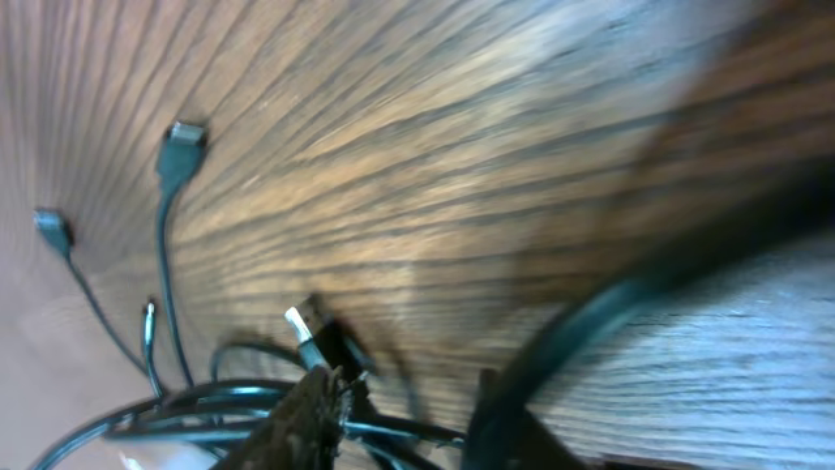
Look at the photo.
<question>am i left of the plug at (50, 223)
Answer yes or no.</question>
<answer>no</answer>
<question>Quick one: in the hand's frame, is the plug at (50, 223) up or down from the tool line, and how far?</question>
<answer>down by 3.6 cm</answer>
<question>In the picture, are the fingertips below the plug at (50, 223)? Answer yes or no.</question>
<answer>yes</answer>
